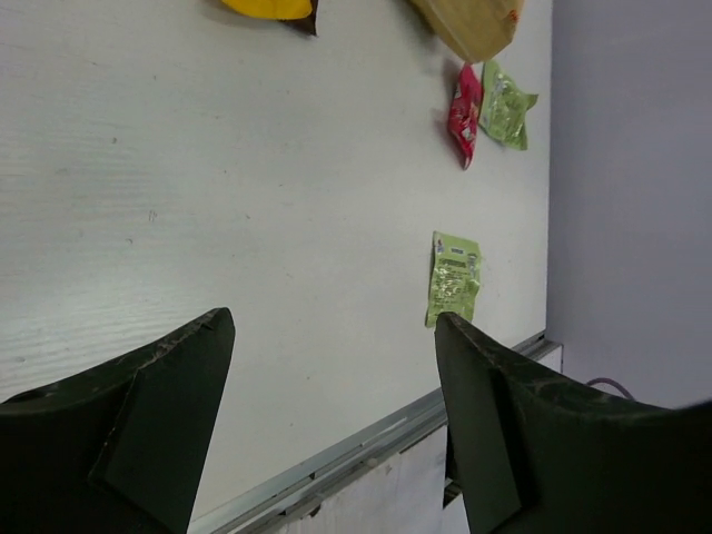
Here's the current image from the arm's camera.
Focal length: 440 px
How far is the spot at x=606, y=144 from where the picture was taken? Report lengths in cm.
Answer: 70.0
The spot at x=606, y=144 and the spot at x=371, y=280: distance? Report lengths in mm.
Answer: 541
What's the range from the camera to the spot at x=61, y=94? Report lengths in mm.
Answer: 219
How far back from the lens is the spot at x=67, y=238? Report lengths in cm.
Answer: 22.5
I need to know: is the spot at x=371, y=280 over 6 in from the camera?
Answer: Yes
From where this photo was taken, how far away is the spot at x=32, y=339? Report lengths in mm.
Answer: 218
